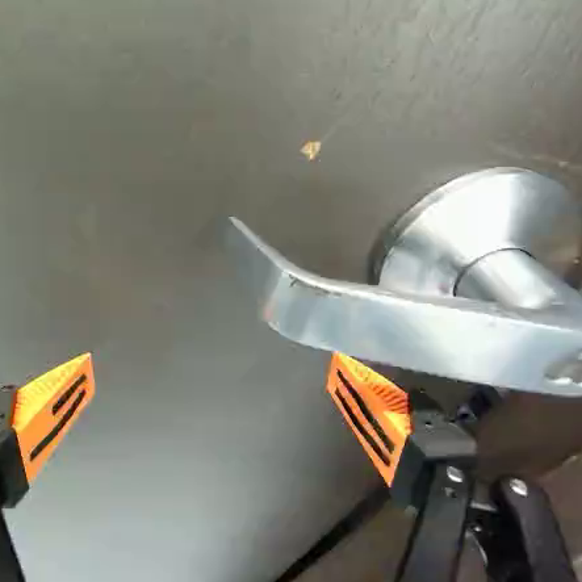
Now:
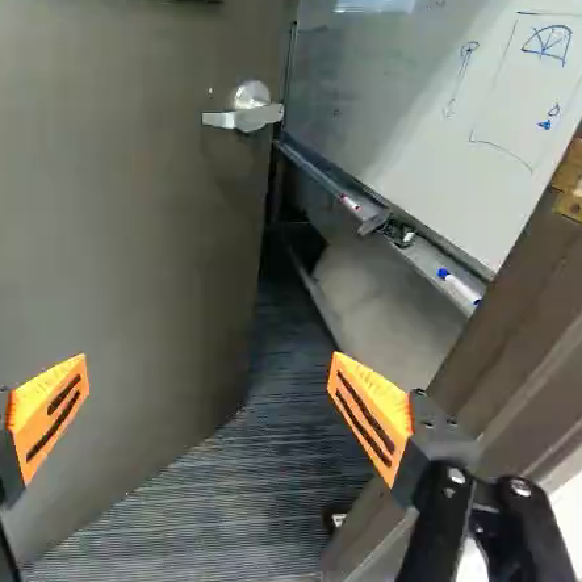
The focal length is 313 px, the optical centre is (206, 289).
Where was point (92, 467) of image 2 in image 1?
out of view
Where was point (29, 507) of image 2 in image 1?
out of view
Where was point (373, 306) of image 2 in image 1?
hidden
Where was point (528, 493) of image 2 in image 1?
on the gripper
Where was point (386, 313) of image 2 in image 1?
hidden
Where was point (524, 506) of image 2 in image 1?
on the gripper
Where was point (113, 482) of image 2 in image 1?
hidden
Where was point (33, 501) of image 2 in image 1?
out of view
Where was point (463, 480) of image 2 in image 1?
on the gripper
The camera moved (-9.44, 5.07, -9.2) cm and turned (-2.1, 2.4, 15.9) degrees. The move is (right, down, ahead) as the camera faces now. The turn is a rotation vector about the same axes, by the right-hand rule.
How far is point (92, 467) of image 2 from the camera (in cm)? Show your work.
In image 1: out of view, so can't triangulate
Depth by eye ≈ 78.6 cm
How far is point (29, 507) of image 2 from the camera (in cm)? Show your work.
In image 1: out of view, so can't triangulate
Depth by eye ≈ 71.2 cm
